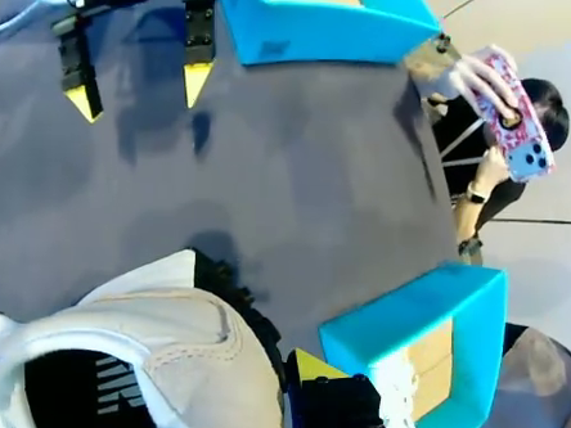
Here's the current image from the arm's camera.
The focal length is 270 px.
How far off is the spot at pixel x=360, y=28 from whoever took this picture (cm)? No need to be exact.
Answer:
31 cm
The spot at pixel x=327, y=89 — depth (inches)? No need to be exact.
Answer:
16 in
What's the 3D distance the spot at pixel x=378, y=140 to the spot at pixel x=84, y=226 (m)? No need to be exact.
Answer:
0.46 m
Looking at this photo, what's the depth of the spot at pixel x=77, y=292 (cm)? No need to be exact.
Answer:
28 cm
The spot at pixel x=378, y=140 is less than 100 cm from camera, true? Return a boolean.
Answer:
True
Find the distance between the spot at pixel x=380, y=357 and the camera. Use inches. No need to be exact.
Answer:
10 in
